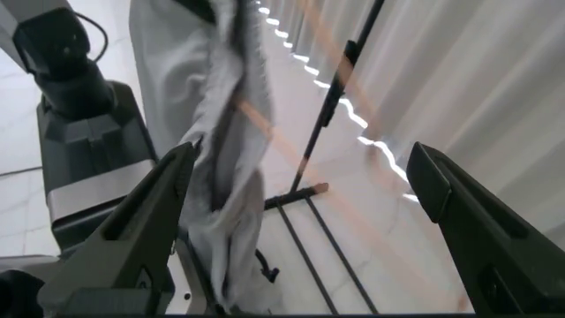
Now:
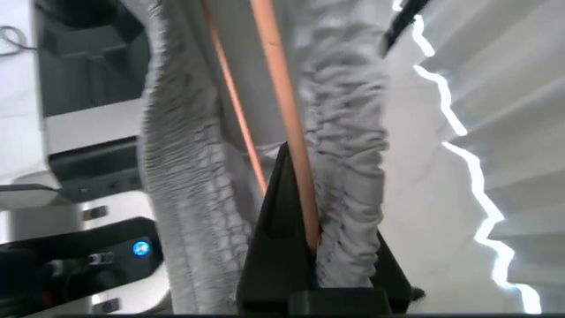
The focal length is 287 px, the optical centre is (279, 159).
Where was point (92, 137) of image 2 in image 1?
[95, 199]
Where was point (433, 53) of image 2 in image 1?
[366, 124]
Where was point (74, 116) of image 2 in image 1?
[78, 185]
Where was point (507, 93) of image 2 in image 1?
[434, 141]
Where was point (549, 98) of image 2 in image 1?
[465, 138]
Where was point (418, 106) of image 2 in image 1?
[370, 168]
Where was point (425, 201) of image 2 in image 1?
[403, 250]
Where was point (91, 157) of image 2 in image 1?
[94, 218]
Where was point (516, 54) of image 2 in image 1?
[428, 111]
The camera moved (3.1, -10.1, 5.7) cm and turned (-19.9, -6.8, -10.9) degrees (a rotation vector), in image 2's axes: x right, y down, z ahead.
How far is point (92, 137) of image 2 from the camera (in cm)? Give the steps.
In image 1: (95, 199)
Lens distortion: small
With the camera's turn undone = (95, 199) rotated by (19.9, 6.8, 10.9) degrees = (140, 68)
Disparity in y = 68 − 137 = -69 px
Pixels from centre = 68 − 159 = -91 px
Depth = (focal length × move down − pixels from centre × move ahead) / disparity = (287 × (-10.1) − (-91) × 5.7) / (-69) = (-2898.7 − (-518.7)) / (-69) = -2380 / (-69) = 34.5 cm
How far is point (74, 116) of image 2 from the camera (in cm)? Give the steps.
In image 1: (78, 185)
Lens distortion: small
With the camera's turn undone = (78, 185) rotated by (19.9, 6.8, 10.9) degrees = (125, 51)
Disparity in y = 51 − 116 = -65 px
Pixels from centre = 51 − 159 = -108 px
Depth = (focal length × move down − pixels from centre × move ahead) / disparity = (287 × (-10.1) − (-108) × 5.7) / (-65) = (-2898.7 − (-615.6)) / (-65) = -2283.1 / (-65) = 35.1 cm
